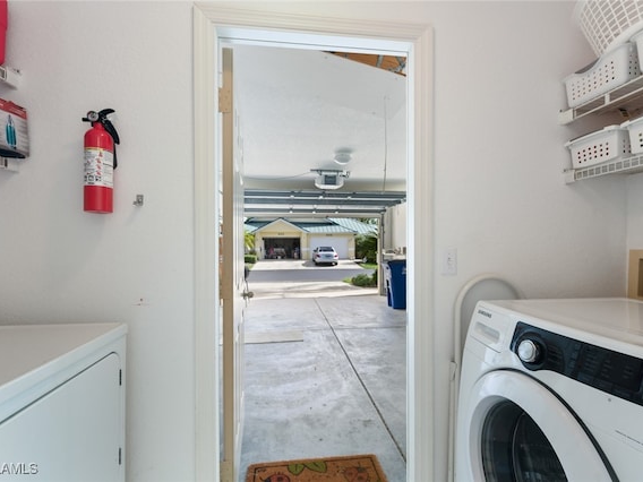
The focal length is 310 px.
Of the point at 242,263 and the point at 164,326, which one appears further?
the point at 242,263

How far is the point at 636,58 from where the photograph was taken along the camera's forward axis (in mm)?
1120

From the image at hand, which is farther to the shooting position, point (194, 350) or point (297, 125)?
point (297, 125)

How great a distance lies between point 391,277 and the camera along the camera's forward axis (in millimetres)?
6077

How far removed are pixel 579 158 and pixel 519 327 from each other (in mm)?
922

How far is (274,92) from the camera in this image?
267 cm

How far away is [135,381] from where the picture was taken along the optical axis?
123cm

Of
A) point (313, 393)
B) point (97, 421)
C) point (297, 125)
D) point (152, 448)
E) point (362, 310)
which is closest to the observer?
point (97, 421)

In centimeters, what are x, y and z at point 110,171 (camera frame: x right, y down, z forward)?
(-76, -25, 114)

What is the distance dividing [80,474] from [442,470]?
1.35 m

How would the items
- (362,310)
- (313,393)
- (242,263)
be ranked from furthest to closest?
(362,310), (313,393), (242,263)

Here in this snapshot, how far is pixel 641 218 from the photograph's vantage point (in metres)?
1.44

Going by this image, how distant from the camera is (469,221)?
55.6 inches

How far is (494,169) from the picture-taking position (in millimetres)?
1429

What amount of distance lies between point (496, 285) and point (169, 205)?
4.79ft

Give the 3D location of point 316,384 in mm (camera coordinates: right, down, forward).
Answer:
(-46, 1331, 2920)

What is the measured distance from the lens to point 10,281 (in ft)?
3.83

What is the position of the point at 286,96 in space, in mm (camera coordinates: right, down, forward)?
(-302, -1266, 2760)

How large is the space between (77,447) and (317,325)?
13.7ft

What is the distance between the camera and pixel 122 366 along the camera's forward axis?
3.75 feet

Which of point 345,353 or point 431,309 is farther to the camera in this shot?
point 345,353

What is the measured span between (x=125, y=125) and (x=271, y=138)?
2.85 m

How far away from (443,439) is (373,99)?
248 cm
